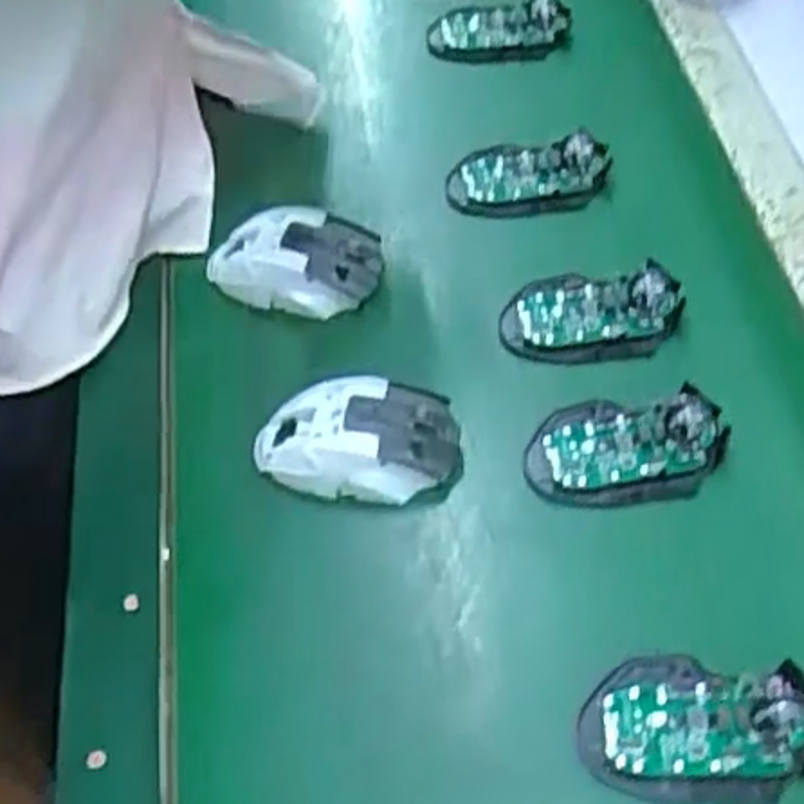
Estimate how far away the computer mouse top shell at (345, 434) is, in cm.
61.7
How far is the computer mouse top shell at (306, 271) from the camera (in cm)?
70.6
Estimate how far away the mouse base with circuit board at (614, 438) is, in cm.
61.9
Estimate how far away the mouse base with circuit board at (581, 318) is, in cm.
68.5
